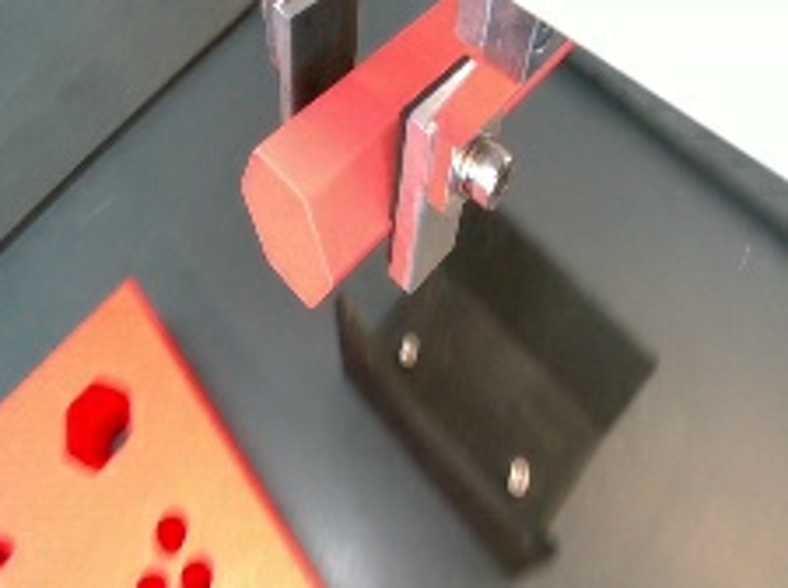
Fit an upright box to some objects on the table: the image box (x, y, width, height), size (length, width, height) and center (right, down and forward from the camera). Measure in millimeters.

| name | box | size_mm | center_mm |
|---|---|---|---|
| black metal bracket | [336, 206, 319, 364] | [115, 108, 66] | [50, 28, 284] |

